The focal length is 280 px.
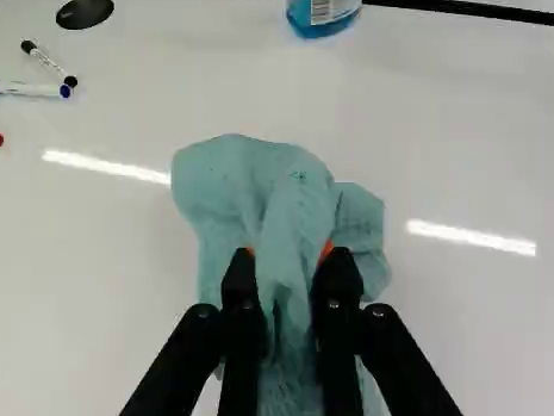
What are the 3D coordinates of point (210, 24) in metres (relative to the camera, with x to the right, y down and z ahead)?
(-0.101, -0.278, 0.417)

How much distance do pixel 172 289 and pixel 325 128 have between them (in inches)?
9.32

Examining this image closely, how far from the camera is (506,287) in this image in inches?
9.93

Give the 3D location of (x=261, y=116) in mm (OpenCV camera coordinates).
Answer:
(-19, -113, 344)

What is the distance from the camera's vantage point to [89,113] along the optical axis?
35.4 centimetres

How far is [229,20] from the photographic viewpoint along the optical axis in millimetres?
420

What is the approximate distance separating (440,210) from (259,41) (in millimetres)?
332

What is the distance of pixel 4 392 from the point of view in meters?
0.238

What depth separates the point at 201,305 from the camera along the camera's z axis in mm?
132

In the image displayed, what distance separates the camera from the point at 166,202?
30.1 cm

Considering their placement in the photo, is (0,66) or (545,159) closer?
(545,159)

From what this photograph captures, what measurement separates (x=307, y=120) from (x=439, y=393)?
0.297 meters

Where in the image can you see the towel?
[280, 203]

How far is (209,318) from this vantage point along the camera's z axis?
12.3 centimetres

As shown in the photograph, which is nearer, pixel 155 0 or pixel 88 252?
pixel 88 252

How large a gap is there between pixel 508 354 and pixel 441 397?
20.5cm

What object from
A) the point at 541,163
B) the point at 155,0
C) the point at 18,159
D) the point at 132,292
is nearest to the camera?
the point at 132,292

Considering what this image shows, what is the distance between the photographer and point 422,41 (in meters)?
0.389
